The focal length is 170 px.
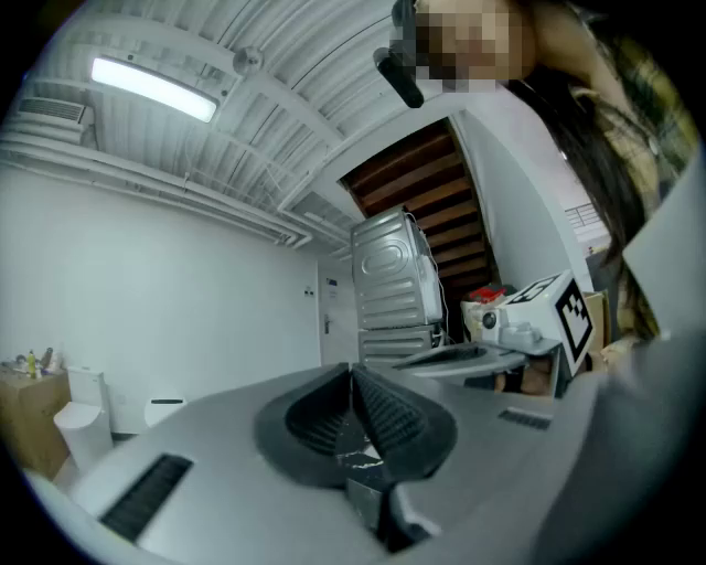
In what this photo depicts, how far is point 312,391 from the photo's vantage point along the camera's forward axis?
71 mm

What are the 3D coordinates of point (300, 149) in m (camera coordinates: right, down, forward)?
(-0.506, -1.322, 1.337)

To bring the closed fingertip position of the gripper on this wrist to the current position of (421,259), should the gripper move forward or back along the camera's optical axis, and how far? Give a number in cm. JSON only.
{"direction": "forward", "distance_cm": 91.9}

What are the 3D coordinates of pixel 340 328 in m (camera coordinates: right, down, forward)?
(-0.217, 0.813, 2.971)

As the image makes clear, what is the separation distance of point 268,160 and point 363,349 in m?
1.793

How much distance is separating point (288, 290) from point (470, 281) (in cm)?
269.1

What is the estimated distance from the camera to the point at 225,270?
169.5 cm

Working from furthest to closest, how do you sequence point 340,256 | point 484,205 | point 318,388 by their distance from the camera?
point 340,256
point 484,205
point 318,388

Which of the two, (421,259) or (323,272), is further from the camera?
(323,272)

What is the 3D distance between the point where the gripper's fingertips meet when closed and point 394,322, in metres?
0.923

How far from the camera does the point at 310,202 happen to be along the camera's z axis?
2046mm

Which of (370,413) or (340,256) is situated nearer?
(370,413)

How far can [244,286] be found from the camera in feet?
6.049

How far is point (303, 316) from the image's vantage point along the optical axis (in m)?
2.441

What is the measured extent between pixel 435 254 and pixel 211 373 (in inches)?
120.23

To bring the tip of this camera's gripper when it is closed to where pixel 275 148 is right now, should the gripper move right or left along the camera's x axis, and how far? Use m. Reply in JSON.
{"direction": "left", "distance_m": 0.754}

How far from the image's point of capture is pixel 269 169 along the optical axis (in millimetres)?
1472

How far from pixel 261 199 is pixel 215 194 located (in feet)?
2.065

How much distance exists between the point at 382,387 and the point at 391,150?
1.947 meters

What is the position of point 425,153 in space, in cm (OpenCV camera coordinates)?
(69.8, -124.4, 127.9)

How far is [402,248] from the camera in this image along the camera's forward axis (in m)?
1.020

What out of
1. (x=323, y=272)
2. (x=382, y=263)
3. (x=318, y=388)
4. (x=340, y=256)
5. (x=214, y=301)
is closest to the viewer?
(x=318, y=388)

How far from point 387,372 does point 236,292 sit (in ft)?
7.120

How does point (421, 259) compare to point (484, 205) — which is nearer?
point (421, 259)

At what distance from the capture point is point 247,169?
56.04 inches

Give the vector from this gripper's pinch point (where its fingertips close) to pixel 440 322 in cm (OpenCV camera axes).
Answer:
(53.1, 18.4, 82.2)

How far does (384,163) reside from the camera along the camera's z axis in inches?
57.03
